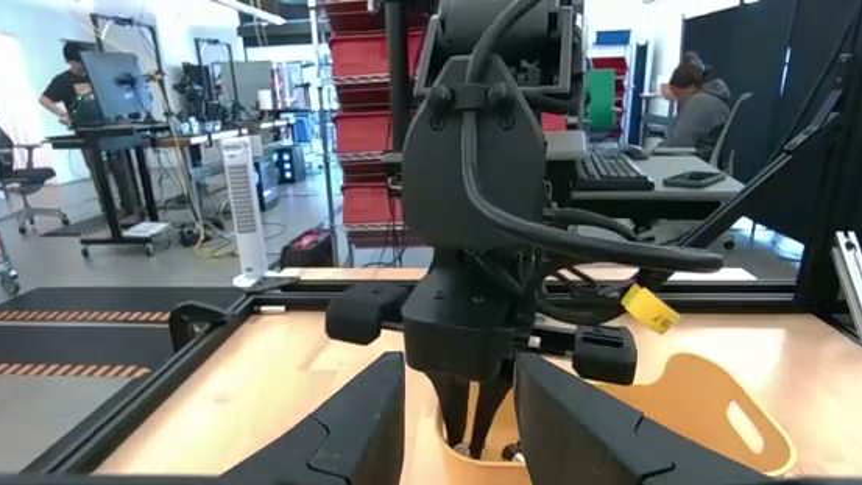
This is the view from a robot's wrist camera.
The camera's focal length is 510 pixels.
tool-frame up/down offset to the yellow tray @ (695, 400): 15 centimetres down
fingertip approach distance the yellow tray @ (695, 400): 23 centimetres
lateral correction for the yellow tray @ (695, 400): Right
